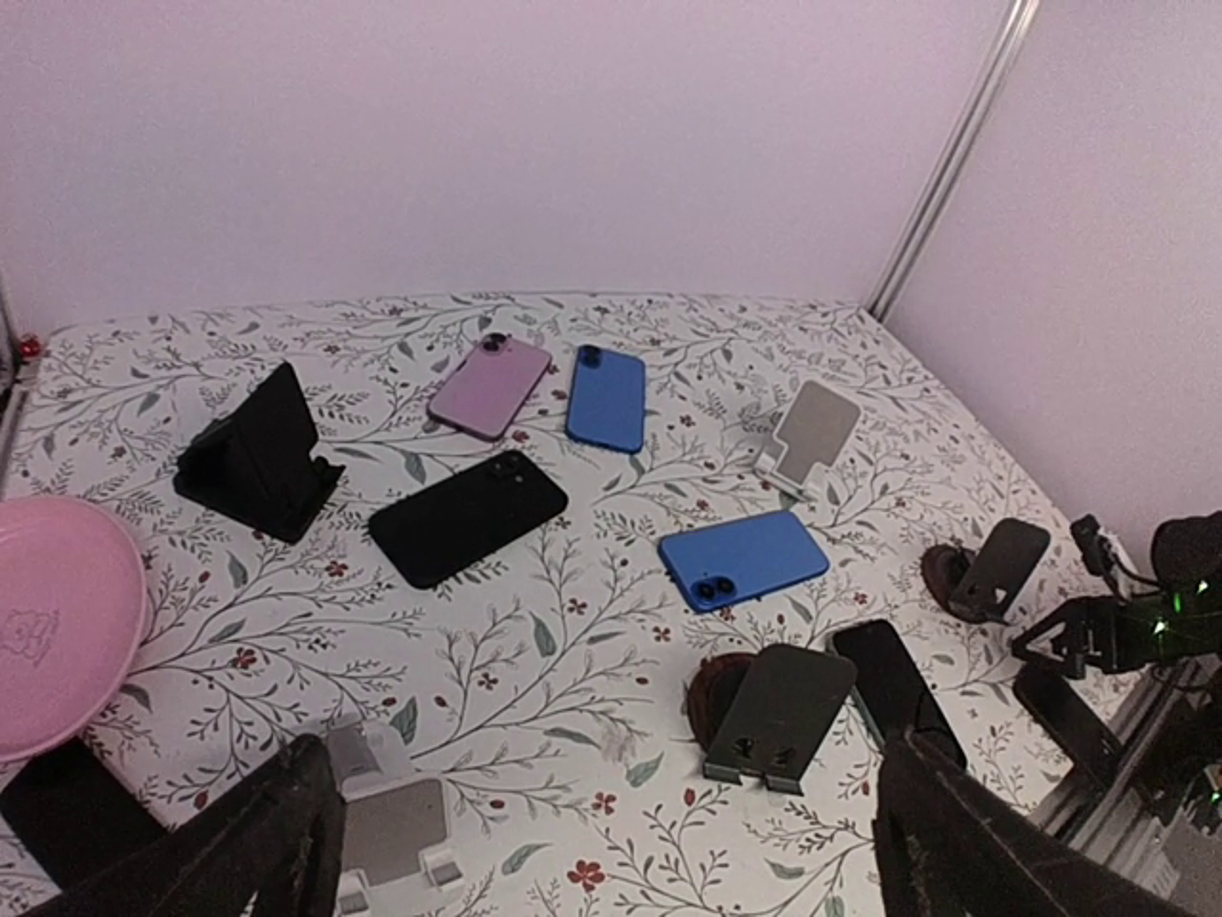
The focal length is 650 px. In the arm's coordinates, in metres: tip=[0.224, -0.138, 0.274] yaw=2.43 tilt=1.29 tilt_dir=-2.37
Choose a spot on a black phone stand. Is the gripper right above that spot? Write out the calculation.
Black phone stand: pixel (249, 469)
Spot straight below the gripper: below the image
Offset right in the image ≈ -0.172 m
Offset up in the image ≈ 0.225 m
Image right, in the arm's axes = (cos(yaw), sin(yaw)) = (cos(2.43), sin(2.43)) = (-0.757, 0.653)
Image up, in the arm's axes = (-sin(yaw), cos(yaw)) = (-0.653, -0.757)
Move = offset right × image right + offset up × image up = -0.172 × (-0.757, 0.653) + 0.225 × (-0.653, -0.757) = (-0.017, -0.283) m
Goal = tip + move = (0.224, -0.138) + (-0.017, -0.283) = (0.207, -0.421) m
Length of the move = √((-0.017)² + (-0.283)²) = 0.284 m
Lined up (within 0.02 m)? 0.284 ≥ 0.02, so no
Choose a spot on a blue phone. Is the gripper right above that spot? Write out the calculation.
Blue phone: pixel (722, 564)
Spot straight below the gripper: below the image
Offset right in the image ≈ 0.169 m
Offset up in the image ≈ 0.274 m
Image right, in the arm's axes = (cos(yaw), sin(yaw)) = (cos(2.43), sin(2.43)) = (-0.757, 0.653)
Image up, in the arm's axes = (-sin(yaw), cos(yaw)) = (-0.653, -0.757)
Move = offset right × image right + offset up × image up = 0.169 × (-0.757, 0.653) + 0.274 × (-0.653, -0.757) = (-0.307, -0.097) m
Goal = tip + move = (0.224, -0.138) + (-0.307, -0.097) = (-0.083, -0.235) m
Length of the move = √((-0.307)² + (-0.097)²) = 0.322 m
Lined up (within 0.02 m)? 0.322 ≥ 0.02, so no
